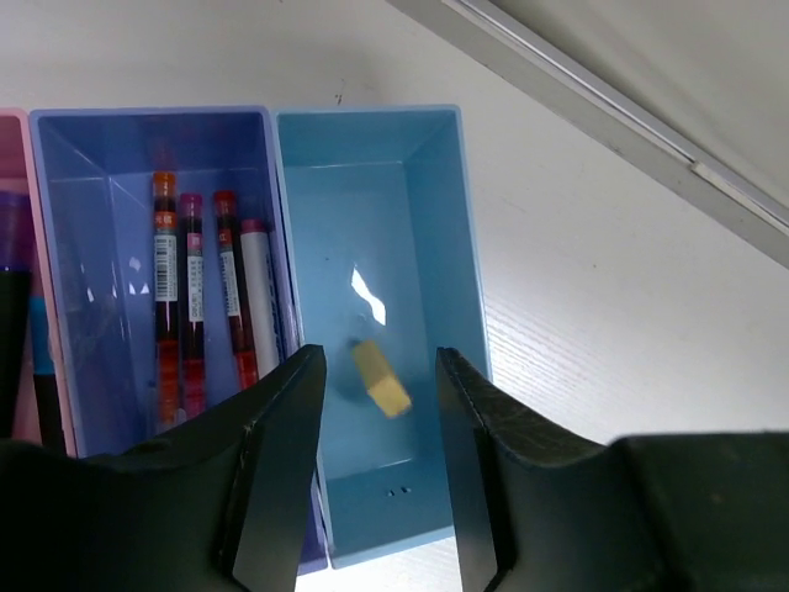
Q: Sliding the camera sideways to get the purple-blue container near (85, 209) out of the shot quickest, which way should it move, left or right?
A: right
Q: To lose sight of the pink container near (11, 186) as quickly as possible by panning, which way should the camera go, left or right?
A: right
